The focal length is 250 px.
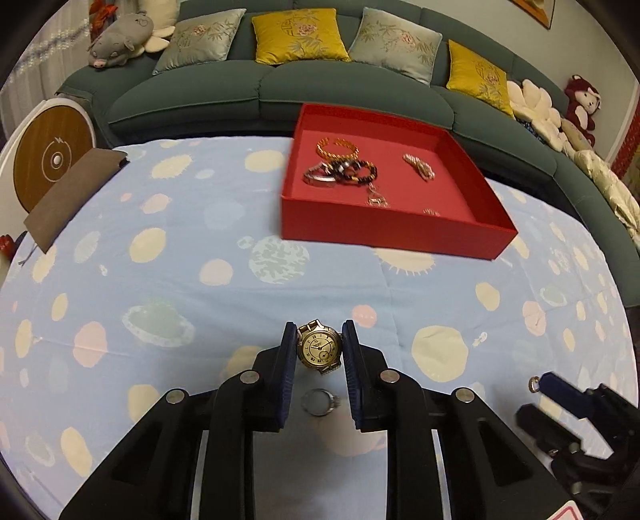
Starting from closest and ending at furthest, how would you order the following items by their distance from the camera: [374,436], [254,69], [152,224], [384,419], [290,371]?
1. [384,419]
2. [290,371]
3. [374,436]
4. [152,224]
5. [254,69]

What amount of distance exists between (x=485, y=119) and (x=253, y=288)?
3.559ft

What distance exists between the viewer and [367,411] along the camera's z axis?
0.067m

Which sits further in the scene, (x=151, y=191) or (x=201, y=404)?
(x=151, y=191)

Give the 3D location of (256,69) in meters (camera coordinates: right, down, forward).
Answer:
(-0.250, -0.765, 0.696)

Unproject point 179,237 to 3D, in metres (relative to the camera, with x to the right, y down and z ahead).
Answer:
(-0.137, -0.030, 0.211)

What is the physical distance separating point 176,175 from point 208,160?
4.8 centimetres

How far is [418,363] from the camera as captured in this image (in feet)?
0.555

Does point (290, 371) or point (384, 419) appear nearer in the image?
point (384, 419)

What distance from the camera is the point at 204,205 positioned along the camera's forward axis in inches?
9.39

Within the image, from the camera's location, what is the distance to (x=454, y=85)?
2.748 feet

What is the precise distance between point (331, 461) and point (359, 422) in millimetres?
96

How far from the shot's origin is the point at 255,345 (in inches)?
6.52

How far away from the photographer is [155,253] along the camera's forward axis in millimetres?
198

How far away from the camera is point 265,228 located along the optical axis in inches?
8.95

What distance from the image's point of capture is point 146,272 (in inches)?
7.30

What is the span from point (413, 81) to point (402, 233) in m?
1.023

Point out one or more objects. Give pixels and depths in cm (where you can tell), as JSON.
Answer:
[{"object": "table", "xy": [159, 223], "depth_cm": 21.9}, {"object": "silver ring", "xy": [319, 401]}, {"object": "red tray", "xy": [392, 236], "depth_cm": 21.4}, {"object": "watch", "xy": [320, 347], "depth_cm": 11.7}]
